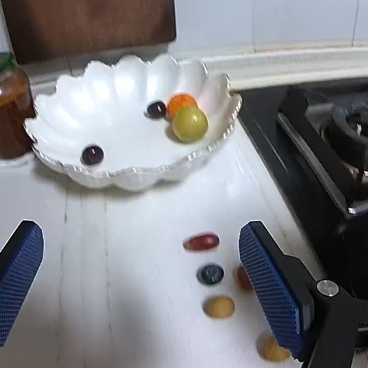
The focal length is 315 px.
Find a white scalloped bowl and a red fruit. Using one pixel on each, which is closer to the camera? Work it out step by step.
White scalloped bowl: pixel (94, 107), depth ≈ 49.7 cm
Red fruit: pixel (202, 242), depth ≈ 29.4 cm
Depths: 29.4 < 49.7
Closer to the camera: red fruit
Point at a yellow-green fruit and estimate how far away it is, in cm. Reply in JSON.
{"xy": [189, 125], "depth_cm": 39.7}
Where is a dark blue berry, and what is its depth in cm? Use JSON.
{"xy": [209, 274], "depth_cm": 26.6}
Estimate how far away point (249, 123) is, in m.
0.45
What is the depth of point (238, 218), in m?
0.33
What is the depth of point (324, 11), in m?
0.50
